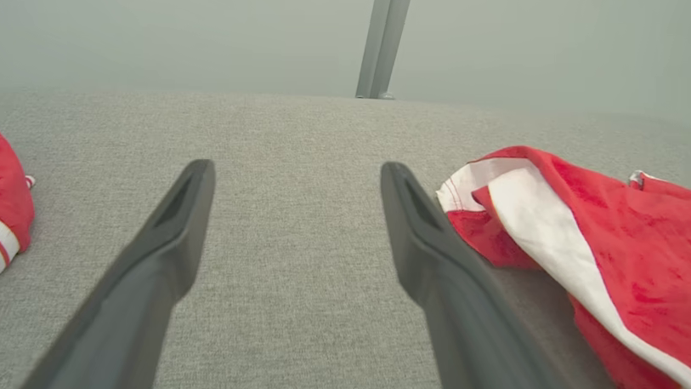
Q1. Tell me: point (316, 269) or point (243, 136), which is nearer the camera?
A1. Point (316, 269).

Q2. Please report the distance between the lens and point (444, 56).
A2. 856 mm.

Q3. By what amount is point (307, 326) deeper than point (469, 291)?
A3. 157 mm.

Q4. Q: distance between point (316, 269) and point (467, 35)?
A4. 726 mm.

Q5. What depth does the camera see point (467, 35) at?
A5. 838 mm.

